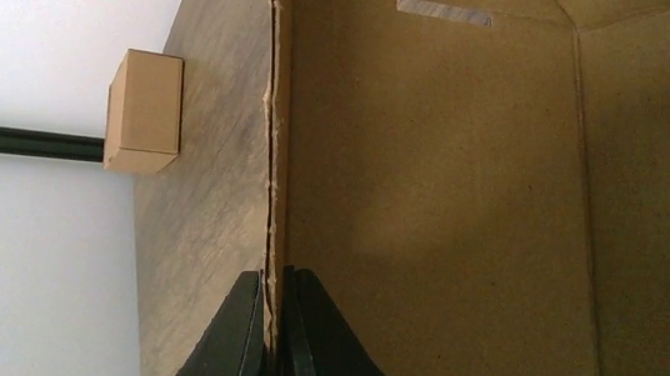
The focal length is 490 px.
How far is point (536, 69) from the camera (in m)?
0.135
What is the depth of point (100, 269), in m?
0.667
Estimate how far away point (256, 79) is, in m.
0.368
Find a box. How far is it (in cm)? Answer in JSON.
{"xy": [143, 115], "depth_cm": 50.6}
